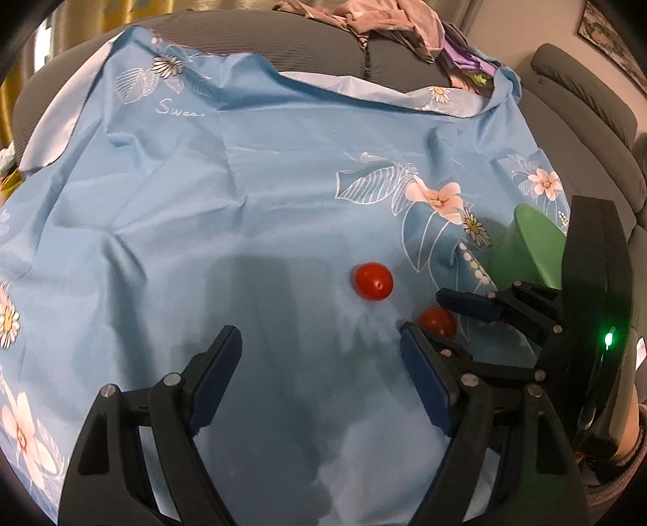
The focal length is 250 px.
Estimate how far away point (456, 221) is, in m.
0.217
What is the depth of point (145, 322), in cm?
13.1
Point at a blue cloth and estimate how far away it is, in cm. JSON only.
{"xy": [212, 192], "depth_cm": 17.2}
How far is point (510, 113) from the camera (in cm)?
47.6
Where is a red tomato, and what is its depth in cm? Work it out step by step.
Location: (374, 280)
Edge pixels: (353, 281), (393, 281)
Span in the image = 393 − 353 = 40 px
Real span ≈ 2.9 cm
Depth = focal length × real span ÷ span in the image = 250 × 2.9 ÷ 40 = 18.1 cm
